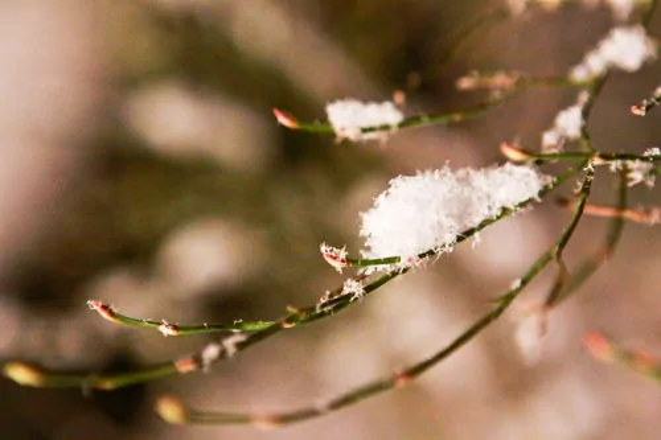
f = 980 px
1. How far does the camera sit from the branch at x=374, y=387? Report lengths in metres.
0.124 m
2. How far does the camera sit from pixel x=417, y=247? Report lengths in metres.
0.104 m
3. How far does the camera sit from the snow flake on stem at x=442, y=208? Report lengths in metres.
0.108 m
